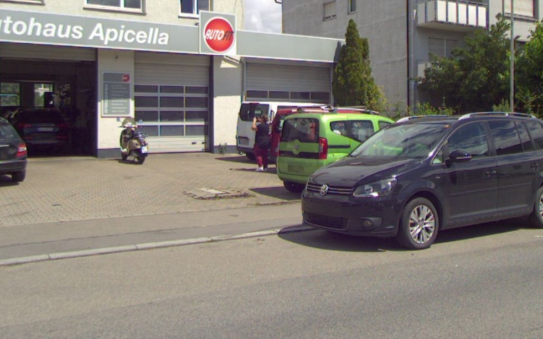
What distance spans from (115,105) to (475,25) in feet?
53.5

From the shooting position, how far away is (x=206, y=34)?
19.0 metres

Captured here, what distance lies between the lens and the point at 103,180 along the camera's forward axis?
1251cm

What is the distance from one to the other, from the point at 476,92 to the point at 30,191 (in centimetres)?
1864

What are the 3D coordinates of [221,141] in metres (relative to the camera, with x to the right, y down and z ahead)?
(-1.88, -1.03, 20.36)

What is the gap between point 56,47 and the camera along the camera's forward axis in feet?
57.2

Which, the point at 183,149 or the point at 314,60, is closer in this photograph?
the point at 183,149

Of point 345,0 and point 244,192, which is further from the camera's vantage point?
point 345,0

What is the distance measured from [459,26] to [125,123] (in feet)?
60.1

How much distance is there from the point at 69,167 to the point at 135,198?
5.48 meters

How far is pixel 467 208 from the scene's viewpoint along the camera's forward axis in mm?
7188

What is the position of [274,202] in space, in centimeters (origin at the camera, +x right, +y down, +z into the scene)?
(4, 57, 999)

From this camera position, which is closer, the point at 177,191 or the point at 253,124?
the point at 177,191

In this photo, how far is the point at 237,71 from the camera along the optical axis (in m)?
20.5

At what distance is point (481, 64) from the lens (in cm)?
2170

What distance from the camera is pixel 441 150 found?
22.9 ft

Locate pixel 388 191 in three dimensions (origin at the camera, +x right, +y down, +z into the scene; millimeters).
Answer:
(1406, 246, 6608)

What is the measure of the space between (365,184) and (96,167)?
10.1 metres

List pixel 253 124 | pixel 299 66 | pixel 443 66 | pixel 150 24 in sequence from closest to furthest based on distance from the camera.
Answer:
pixel 253 124 < pixel 150 24 < pixel 299 66 < pixel 443 66

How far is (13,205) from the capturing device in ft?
30.8

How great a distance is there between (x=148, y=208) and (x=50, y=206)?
5.95 feet

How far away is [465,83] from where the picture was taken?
2278 cm

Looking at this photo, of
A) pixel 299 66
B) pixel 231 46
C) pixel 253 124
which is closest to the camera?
pixel 253 124
